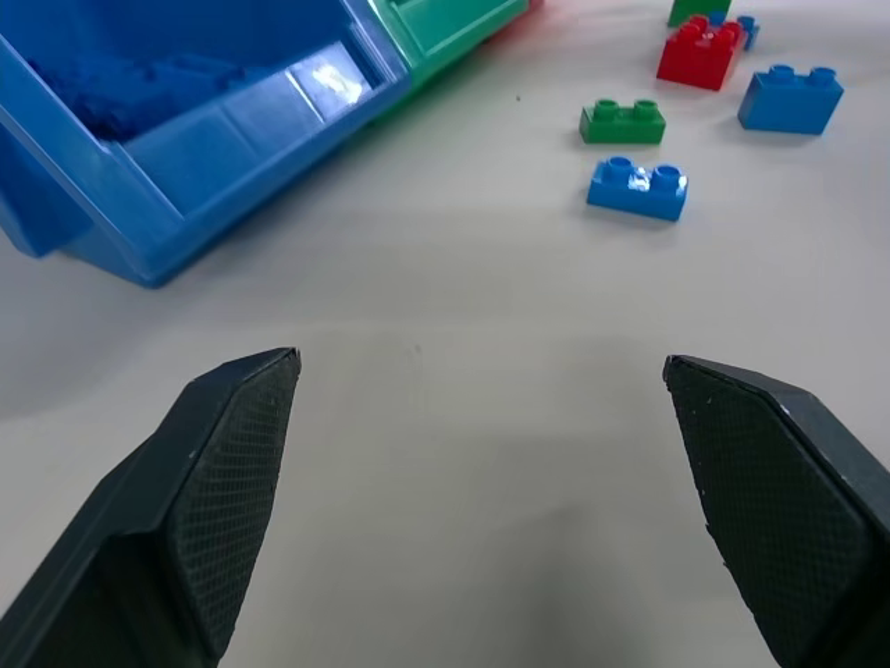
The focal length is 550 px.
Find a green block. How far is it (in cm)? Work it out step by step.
Position in the image: (607, 124)
Edges: (580, 121), (664, 121)
Apparent span = 664 - 580 = 84 px
Real span ≈ 3.4 cm
Depth = focal length × real span / apparent span = 550 × 3.4 / 84 = 22.3 cm
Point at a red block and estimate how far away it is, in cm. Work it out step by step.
Position in the image: (700, 54)
Edges: (666, 44), (737, 59)
Apparent span = √((737 - 666)² + (59 - 44)²) = 73 px
Real span ≈ 3.4 cm
Depth = focal length × real span / apparent span = 550 × 3.4 / 73 = 25.6 cm
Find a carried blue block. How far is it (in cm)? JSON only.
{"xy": [121, 86], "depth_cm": 23.9}
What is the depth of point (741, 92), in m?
0.266
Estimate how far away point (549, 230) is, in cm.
18.8
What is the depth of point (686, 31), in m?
0.264
